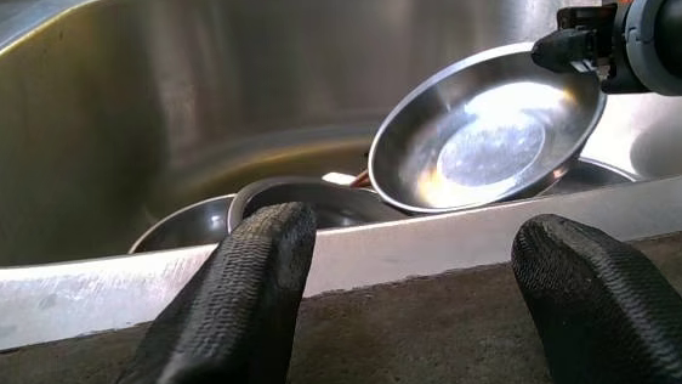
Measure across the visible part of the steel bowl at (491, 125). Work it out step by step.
Physical span ≈ 15.3 cm
Edge pixels: (371, 150), (604, 103)
Span in pixels = √((604 − 371)² + (150 − 103)²) = 238 px
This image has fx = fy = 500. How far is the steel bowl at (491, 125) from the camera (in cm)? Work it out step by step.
Distance from the camera = focal length × physical span ÷ span in pixels = 500 × 15.3 ÷ 238 = 32.1 cm
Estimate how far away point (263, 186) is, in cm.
31.3
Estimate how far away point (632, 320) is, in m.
0.065
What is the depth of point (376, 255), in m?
0.123
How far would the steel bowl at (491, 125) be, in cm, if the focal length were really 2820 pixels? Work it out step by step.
Distance from the camera = focal length × physical span ÷ span in pixels = 2820 × 15.3 ÷ 238 = 181.3 cm
